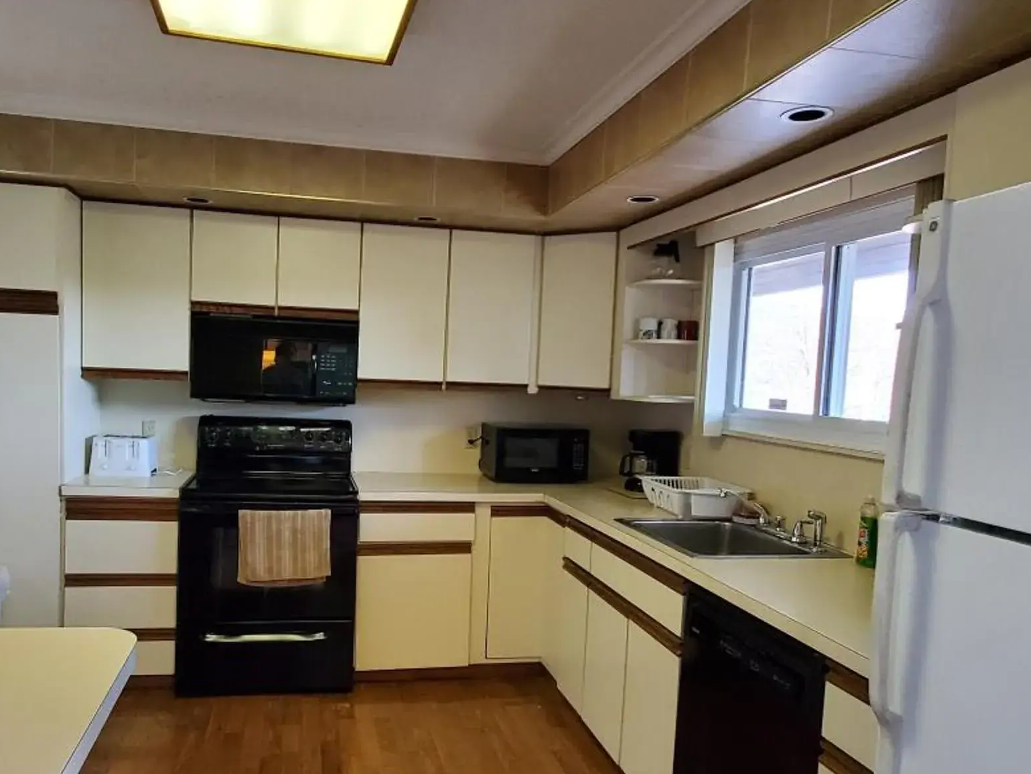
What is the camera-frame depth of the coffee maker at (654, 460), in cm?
319.7
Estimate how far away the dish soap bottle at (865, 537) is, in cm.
197.1
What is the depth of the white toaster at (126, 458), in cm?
308.0
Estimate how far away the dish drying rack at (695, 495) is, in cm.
255.3
